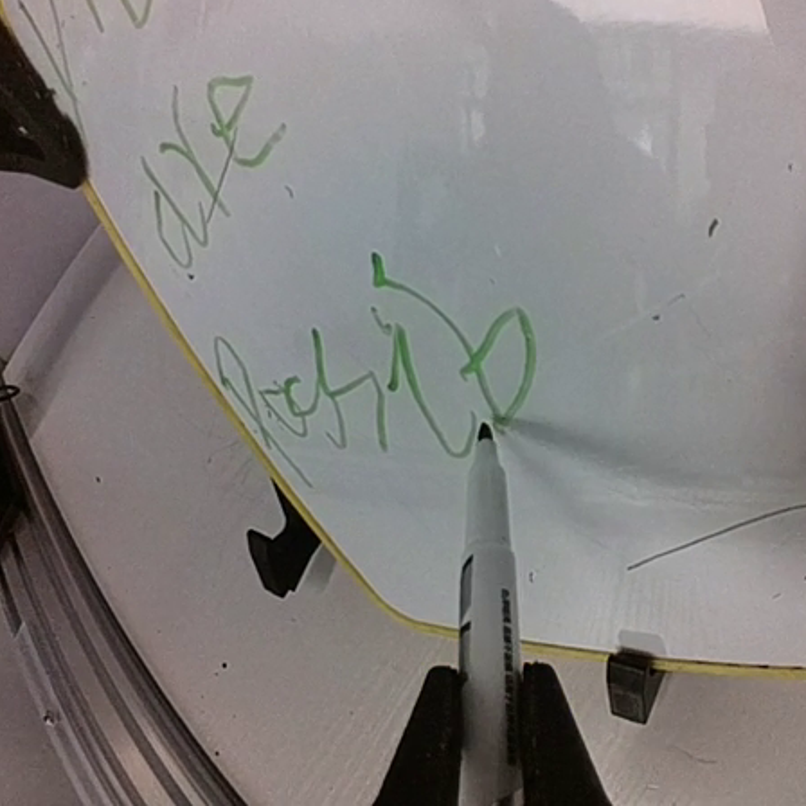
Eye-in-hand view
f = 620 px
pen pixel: column 486, row 556
